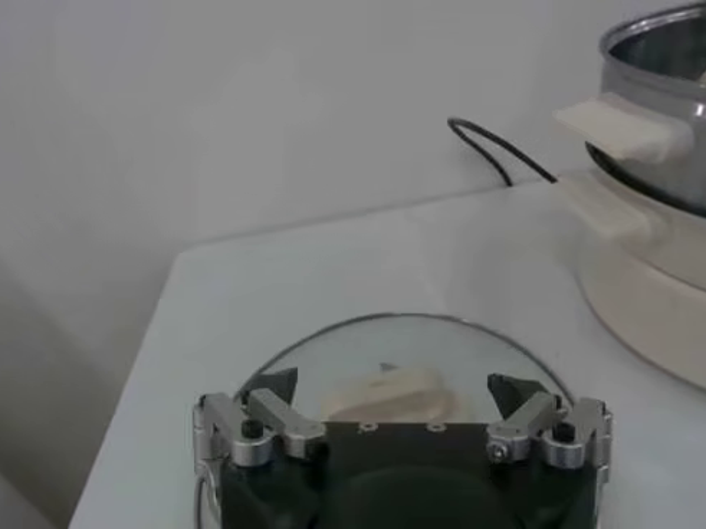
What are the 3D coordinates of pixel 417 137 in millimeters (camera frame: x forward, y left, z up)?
(571, -79, 154)

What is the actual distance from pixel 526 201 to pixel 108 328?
60.1 centimetres

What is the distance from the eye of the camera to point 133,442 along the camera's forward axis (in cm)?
39.2

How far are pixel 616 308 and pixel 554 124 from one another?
0.290 m

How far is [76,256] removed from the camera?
0.623 meters

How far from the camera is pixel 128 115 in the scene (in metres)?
0.537

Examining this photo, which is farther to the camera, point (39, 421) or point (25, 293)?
point (39, 421)

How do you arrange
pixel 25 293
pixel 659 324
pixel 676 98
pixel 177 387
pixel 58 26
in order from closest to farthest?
pixel 676 98 → pixel 659 324 → pixel 177 387 → pixel 58 26 → pixel 25 293

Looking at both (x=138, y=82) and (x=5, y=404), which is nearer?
(x=138, y=82)

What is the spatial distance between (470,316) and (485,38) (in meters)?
0.310

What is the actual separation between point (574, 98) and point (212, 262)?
0.481m

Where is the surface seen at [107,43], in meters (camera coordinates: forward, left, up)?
(0.497, 0.255, 0.229)

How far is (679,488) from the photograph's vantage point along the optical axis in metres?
0.289

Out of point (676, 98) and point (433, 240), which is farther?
point (433, 240)

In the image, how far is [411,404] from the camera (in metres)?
0.308

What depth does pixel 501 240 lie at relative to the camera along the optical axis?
0.524 metres

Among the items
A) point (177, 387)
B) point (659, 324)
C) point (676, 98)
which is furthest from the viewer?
point (177, 387)

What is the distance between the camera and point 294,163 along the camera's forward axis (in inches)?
22.80

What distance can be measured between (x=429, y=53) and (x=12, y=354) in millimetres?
710

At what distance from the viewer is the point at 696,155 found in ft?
0.867

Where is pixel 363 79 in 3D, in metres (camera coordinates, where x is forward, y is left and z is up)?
(0.532, -0.012, 0.207)

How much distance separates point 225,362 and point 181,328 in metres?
0.081

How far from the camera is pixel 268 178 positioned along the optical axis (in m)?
0.588
